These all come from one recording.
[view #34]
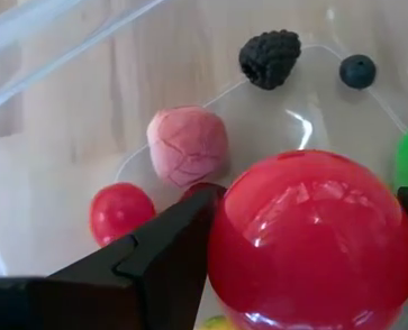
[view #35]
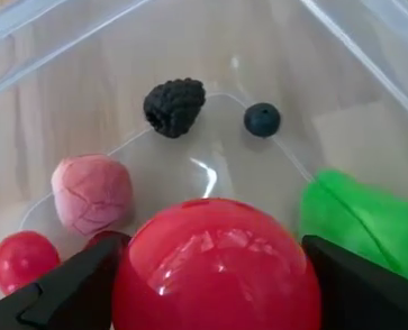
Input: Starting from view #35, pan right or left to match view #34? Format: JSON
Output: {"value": "left"}
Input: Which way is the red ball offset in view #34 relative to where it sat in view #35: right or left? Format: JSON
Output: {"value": "right"}
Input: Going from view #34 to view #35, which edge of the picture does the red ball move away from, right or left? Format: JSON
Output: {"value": "right"}
